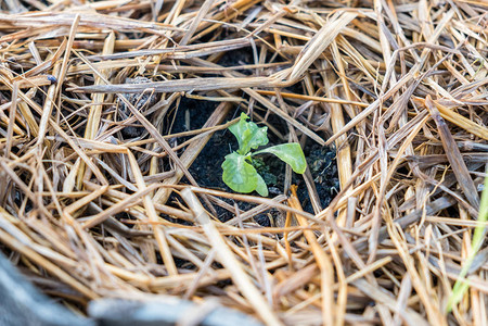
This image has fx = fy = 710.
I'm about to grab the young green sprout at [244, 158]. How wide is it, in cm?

5.9 centimeters

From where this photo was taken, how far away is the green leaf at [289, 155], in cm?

49.7 centimeters

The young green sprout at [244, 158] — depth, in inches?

19.5 inches

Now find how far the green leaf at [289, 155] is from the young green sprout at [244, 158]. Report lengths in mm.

31 millimeters

